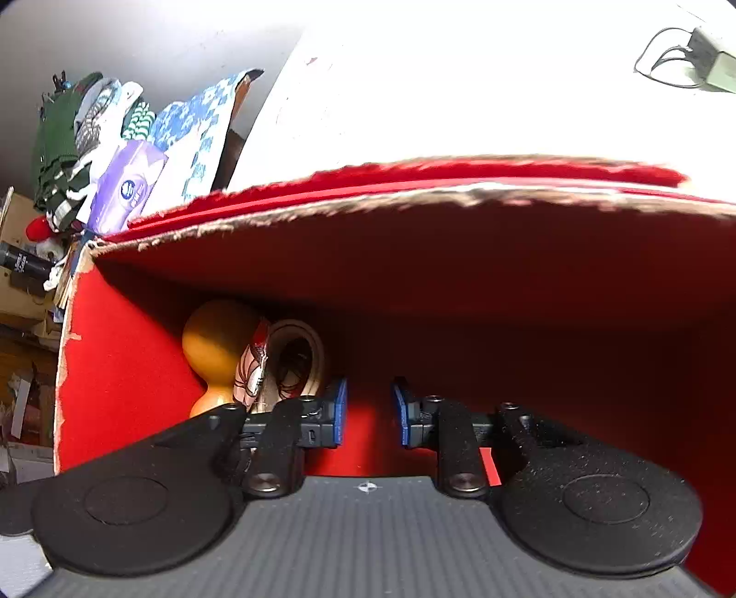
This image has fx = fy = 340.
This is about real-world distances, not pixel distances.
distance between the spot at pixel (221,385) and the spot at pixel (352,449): 3.5 inches
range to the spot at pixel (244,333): 7.3 inches
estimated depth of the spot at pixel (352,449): 7.3 inches
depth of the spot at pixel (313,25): 14.3 inches
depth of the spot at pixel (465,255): 3.4 inches
